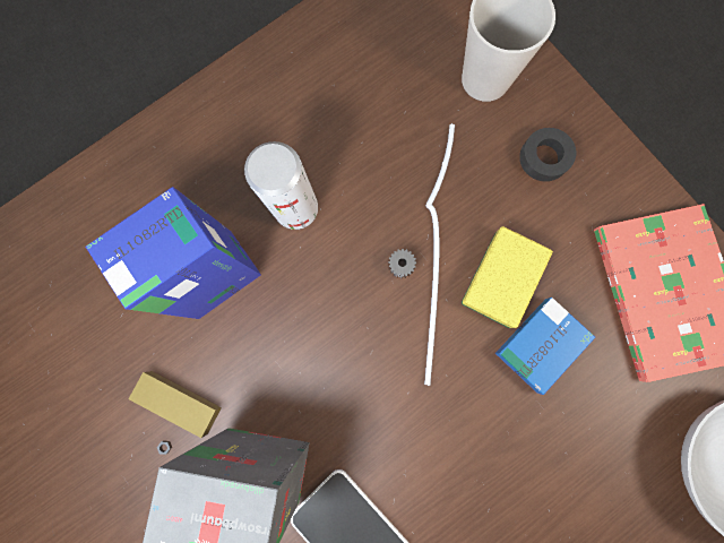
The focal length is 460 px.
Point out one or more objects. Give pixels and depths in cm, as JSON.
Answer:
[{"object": "cup", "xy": [506, 33], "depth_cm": 53.3}, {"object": "box", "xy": [229, 490], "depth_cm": 34.9}]

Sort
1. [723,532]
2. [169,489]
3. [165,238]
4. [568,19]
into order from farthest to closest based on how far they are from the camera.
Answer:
[568,19] → [723,532] → [165,238] → [169,489]

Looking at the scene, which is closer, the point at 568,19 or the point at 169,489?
the point at 169,489

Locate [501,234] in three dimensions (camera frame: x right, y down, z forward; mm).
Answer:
(157, -41, 518)

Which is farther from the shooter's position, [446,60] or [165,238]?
[446,60]

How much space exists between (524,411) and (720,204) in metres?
1.153

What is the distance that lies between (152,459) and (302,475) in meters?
0.172

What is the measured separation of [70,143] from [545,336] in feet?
4.680

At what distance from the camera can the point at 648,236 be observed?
0.524 meters

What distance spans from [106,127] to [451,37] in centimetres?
116.7

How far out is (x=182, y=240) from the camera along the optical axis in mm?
387

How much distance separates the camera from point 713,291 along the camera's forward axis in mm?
512

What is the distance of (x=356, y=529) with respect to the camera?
0.492 meters

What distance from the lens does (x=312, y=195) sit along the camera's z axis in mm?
505

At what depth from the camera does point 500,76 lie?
1.656 feet

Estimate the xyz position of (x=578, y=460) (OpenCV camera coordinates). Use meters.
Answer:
(0.236, 0.207, 0.503)

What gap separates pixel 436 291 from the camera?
531 mm

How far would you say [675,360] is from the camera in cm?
50.2
